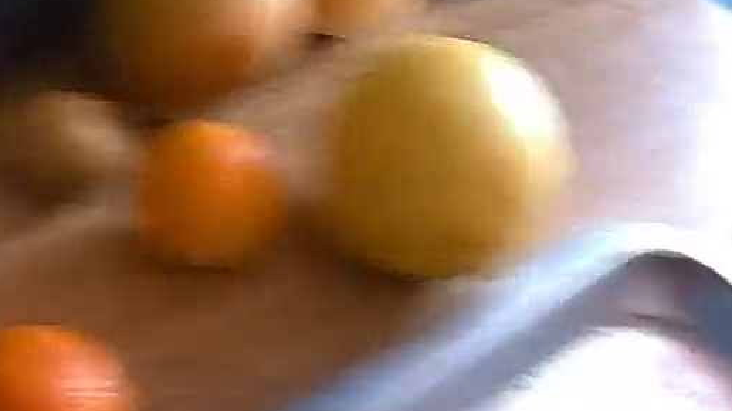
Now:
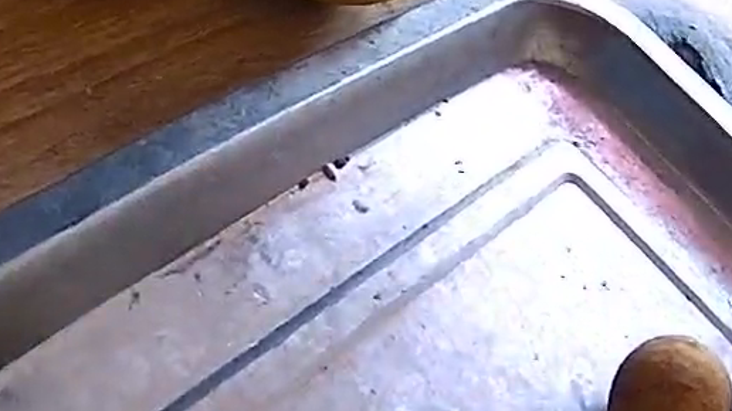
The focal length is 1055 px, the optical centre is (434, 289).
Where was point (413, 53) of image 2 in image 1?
[506, 324]
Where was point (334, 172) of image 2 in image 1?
out of view
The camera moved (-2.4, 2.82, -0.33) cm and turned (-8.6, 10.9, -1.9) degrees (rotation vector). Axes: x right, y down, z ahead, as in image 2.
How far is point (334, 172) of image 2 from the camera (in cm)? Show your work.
Match in image 1: out of view, so can't triangulate
Depth by eye ~ 22.7 cm
